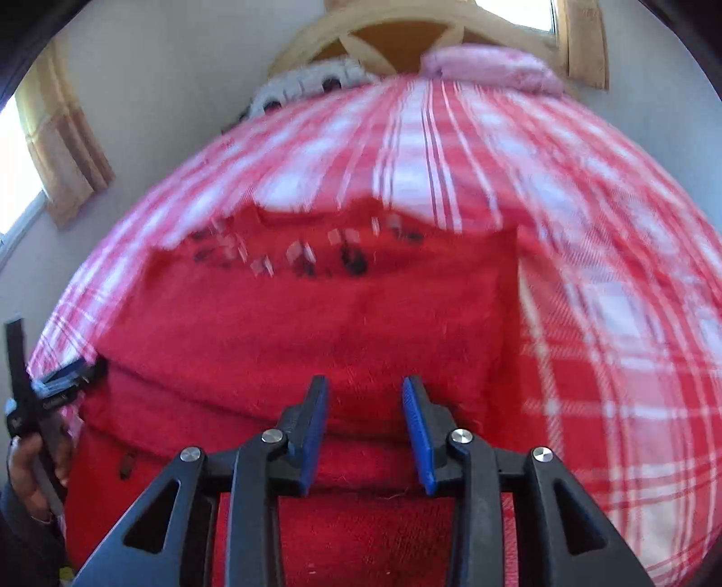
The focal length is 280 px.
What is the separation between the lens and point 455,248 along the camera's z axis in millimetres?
198

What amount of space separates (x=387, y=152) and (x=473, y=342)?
326 mm

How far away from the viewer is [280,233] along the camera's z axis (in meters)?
0.254

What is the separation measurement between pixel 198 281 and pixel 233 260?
0.041 m

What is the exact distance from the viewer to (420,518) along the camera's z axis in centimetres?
8.9

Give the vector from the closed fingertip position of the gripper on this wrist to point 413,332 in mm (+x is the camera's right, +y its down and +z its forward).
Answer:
(25, -25, 17)

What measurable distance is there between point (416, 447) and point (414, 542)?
0.051 meters

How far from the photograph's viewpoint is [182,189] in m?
0.487

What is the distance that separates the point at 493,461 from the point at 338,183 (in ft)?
1.065

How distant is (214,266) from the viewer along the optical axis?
24.0cm

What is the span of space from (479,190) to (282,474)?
0.943ft

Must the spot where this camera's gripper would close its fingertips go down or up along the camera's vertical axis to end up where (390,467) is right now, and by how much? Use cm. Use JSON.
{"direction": "down", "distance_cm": 3.2}

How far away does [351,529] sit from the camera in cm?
9.2

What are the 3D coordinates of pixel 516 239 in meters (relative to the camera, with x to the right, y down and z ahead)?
(0.105, -0.049, 0.166)

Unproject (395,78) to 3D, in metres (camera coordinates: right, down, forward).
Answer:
(0.145, -1.059, 0.929)

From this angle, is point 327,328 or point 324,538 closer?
point 324,538

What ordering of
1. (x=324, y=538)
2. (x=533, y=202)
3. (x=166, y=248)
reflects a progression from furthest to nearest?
1. (x=166, y=248)
2. (x=533, y=202)
3. (x=324, y=538)

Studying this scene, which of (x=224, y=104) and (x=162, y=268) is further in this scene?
(x=224, y=104)

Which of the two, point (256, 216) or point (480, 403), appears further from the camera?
point (256, 216)

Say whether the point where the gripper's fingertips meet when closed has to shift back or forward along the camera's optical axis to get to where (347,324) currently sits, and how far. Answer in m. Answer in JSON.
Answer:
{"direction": "forward", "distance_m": 0.033}

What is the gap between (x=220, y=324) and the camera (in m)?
0.186

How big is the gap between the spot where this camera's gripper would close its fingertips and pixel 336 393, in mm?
15

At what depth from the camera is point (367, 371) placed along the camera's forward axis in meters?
0.137

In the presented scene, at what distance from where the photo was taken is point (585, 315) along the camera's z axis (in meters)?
0.147

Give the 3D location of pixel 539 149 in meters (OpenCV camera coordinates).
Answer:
(0.276, -0.252, 0.313)

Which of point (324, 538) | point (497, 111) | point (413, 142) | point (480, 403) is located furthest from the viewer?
point (497, 111)

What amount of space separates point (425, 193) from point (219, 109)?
2049 mm
